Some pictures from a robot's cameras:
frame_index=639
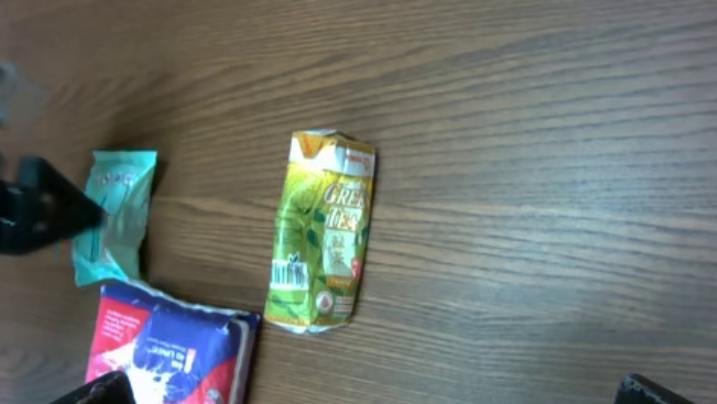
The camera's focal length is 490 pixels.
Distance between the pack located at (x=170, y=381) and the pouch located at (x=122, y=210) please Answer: 167 millimetres
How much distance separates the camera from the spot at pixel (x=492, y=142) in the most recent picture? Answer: 343 millimetres
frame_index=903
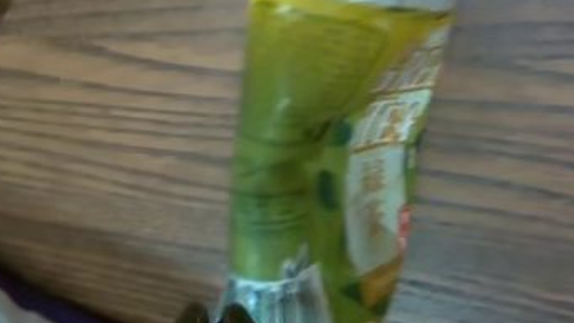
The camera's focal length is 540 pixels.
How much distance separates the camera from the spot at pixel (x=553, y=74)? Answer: 165 millimetres
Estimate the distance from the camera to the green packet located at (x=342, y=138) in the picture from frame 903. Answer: 136 millimetres
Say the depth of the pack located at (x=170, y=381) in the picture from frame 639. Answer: 353 millimetres
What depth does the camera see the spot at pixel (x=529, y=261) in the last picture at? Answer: 181 millimetres
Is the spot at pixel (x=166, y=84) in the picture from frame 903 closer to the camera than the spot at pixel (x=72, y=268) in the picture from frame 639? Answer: yes
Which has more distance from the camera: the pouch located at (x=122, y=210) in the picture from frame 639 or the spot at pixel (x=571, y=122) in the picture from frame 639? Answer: the pouch located at (x=122, y=210) in the picture from frame 639
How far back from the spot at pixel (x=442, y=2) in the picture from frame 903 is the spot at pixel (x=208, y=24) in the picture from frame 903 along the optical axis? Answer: 60 millimetres
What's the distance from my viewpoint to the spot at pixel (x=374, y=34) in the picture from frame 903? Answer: 114 millimetres
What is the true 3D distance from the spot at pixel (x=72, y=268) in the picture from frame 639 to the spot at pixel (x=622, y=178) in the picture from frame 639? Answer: 498 millimetres
